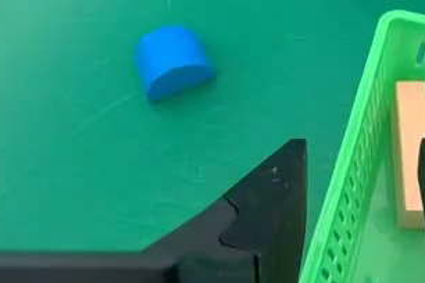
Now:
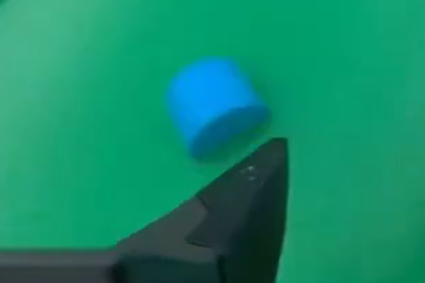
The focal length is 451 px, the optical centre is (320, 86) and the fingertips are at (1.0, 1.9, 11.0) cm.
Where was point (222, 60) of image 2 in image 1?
[183, 27]
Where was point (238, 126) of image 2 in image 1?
[189, 80]
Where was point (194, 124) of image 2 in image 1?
[152, 75]
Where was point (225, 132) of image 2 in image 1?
[178, 84]
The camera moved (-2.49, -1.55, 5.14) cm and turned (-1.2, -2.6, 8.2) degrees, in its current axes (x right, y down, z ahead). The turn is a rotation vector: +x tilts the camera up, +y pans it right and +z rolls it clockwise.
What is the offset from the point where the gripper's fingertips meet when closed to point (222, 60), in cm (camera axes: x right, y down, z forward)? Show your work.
Match in image 1: (183, 27)
Lens distortion: small
Without the rotation = (183, 27) rotated by (1.2, 2.6, -8.2) degrees = (197, 37)
Parallax in x = 197 − 222 = -25 px
Pixels from centre = 197 − 320 = -123 px
Depth = (focal length × move right − pixels from centre × move ahead) / parallax = (451 × (-2.49) − (-123) × 5.14) / (-25) = (-1122.99 − (-632.22)) / (-25) = -490.77 / (-25) = 19.6 cm
Right of the camera = (x − centre x) × depth / focal length = (222 − 320) × 19.6 / 451 = -4.3 cm
Down from the camera = (y − centre y) × depth / focal length = (60 − 86) × 19.6 / 451 = -1.1 cm
Offset = (right, down, depth) − fingertips = (-4.3, -1.1, 19.6) − (1.0, 1.9, 11.0) = (-5.3, -3.0, 8.6) cm
Between the fingers? no
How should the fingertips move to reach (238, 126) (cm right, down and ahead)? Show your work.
Match in image 1: (189, 80)
Lens distortion: small
Without the rotation = (189, 80) rotated by (1.2, 2.6, -8.2) degrees = (211, 88)
Parallax in y = 88 − 126 = -38 px
Pixels from centre = 88 − 86 = 2 px
Depth = (focal length × move down − pixels from centre × move ahead) / parallax = (451 × (-1.55) − 2 × 5.14) / (-38) = (-699.05 − 10.28) / (-38) = -709.33 / (-38) = 18.7 cm
Right of the camera = (x − centre x) × depth / focal length = (238 − 320) × 18.7 / 451 = -3.4 cm
Down from the camera = (y − centre y) × depth / focal length = (126 − 86) × 18.7 / 451 = 1.7 cm
Offset = (right, down, depth) − fingertips = (-3.4, 1.7, 18.7) − (1.0, 1.9, 11.0) = (-4.4, -0.2, 7.7) cm
Between the fingers? no
